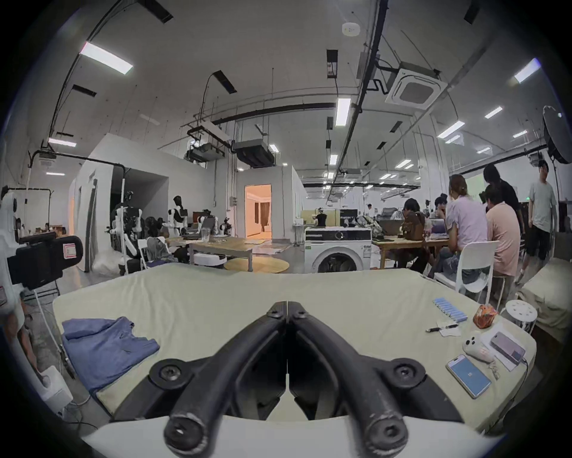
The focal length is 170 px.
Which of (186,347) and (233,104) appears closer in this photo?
(186,347)

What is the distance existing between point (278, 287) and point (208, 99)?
6.53m

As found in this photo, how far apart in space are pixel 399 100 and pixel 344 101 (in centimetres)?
114.8

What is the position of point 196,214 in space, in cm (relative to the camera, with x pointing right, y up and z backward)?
(-287.4, 47.2, -493.4)

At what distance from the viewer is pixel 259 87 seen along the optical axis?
4131mm

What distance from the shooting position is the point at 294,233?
6523mm

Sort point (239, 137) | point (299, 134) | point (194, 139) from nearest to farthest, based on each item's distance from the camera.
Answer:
point (194, 139) < point (239, 137) < point (299, 134)

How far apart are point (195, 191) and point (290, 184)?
138.09 inches

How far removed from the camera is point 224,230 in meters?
3.76

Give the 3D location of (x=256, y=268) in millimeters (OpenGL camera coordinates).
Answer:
(-315, -421, -1756)

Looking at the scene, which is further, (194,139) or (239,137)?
(239,137)

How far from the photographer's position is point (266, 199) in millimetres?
6691

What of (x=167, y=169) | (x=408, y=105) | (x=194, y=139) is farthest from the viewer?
(x=194, y=139)

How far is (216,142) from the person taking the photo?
5.56m

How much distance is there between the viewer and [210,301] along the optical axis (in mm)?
670

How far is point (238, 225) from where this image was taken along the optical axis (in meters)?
6.59

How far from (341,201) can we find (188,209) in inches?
255.68

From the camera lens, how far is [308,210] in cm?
742.0

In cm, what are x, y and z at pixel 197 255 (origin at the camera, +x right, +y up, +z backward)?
(-168.0, -49.3, -293.9)

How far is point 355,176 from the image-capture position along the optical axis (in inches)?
310.04

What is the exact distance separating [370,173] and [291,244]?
18.339ft

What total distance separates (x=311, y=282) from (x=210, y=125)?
14.463 ft

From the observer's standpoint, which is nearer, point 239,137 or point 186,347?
point 186,347
